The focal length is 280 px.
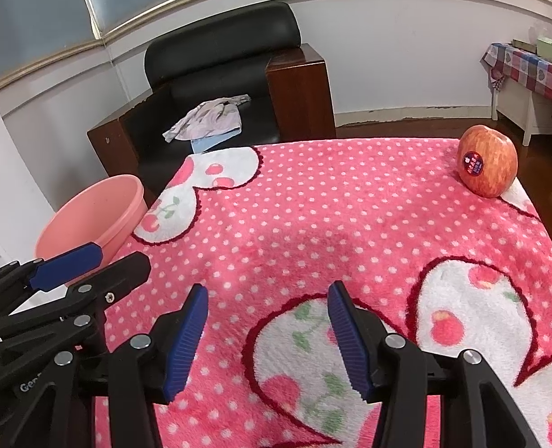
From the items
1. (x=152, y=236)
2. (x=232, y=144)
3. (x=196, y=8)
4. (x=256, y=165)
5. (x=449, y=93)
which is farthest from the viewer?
(x=449, y=93)

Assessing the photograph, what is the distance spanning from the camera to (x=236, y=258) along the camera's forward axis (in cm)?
27.3

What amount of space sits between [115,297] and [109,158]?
1022 mm

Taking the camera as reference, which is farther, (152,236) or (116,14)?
(116,14)

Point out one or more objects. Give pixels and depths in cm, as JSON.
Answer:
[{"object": "apple", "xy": [487, 160], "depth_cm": 22.1}]

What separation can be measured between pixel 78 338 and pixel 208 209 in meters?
0.283

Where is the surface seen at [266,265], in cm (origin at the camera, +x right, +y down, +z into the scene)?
(-0.9, 3.9, 25.8)

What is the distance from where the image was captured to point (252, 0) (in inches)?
41.34

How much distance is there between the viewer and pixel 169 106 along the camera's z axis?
45.43 inches

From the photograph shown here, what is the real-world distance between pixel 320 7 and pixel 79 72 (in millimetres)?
1326

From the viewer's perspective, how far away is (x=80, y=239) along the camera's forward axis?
430 millimetres

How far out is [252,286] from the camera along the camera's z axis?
0.243 meters

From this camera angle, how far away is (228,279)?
0.256 m

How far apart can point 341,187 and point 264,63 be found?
106.1cm

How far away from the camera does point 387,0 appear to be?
3.281ft

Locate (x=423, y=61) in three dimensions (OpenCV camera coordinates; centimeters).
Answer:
(85.1, -91.2, 120.6)

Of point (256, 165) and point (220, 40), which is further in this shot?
point (220, 40)

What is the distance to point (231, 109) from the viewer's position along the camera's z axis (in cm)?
101.0
